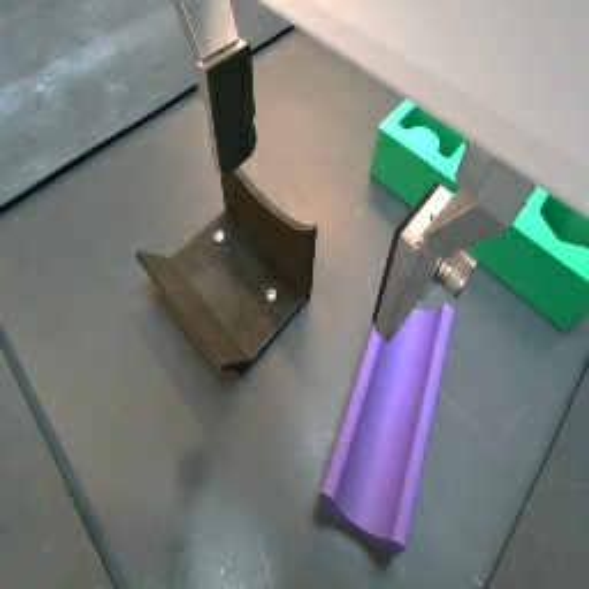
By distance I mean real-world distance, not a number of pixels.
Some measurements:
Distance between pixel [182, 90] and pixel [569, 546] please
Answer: Approximately 51.6 centimeters
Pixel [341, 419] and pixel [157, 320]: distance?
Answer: Approximately 17.8 centimeters
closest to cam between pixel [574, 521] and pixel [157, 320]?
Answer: Pixel [574, 521]
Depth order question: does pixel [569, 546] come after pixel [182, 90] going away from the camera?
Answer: Nope
